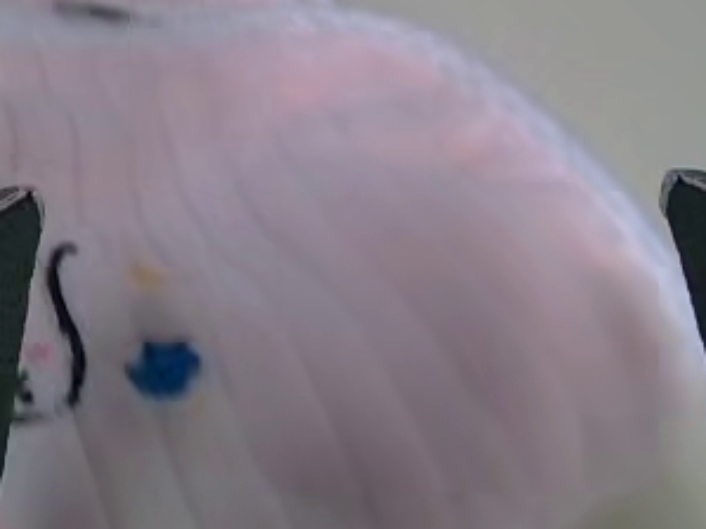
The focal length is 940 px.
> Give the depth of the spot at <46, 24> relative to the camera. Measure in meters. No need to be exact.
0.17 m.
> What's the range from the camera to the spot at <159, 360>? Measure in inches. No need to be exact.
6 in.
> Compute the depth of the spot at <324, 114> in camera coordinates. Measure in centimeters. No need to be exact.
18 cm.
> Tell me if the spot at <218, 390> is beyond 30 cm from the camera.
No.
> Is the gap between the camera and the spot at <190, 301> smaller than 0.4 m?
Yes.
